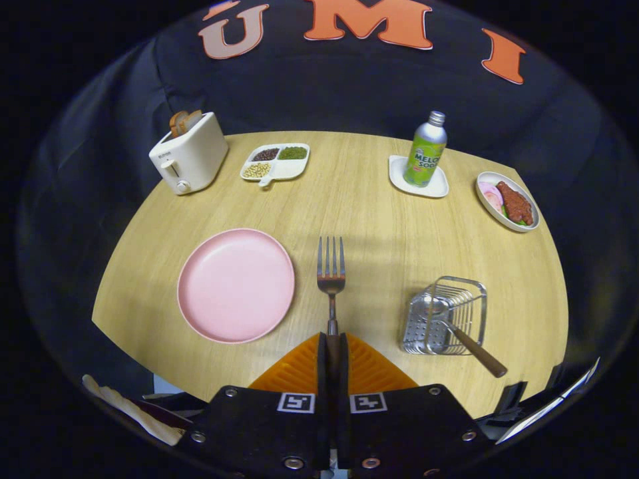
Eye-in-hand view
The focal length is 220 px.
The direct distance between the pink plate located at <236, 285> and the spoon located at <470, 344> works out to 33 centimeters.
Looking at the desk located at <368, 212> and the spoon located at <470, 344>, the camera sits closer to the spoon.
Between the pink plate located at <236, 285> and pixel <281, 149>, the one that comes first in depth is the pink plate located at <236, 285>.
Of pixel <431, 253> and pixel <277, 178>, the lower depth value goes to pixel <431, 253>.
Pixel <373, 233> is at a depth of 37 centimeters.
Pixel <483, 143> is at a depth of 52 centimeters.
